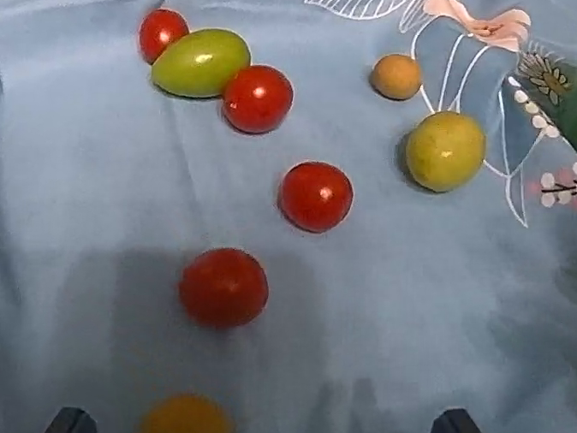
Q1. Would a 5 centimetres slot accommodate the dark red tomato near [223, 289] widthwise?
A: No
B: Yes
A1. B

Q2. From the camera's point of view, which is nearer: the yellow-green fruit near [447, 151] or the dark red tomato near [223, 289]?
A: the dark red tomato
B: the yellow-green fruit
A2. A

